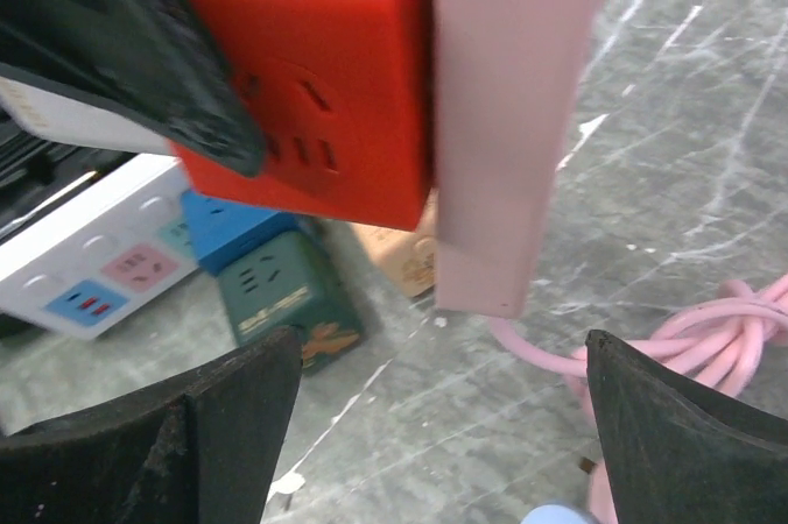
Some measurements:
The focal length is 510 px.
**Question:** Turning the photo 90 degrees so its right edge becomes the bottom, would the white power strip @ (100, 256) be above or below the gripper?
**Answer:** Above.

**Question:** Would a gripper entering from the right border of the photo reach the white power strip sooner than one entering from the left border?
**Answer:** No.

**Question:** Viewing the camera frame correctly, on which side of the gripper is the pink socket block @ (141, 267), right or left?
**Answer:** Left.

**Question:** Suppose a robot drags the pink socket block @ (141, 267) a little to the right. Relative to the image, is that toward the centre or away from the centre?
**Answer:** Toward the centre.

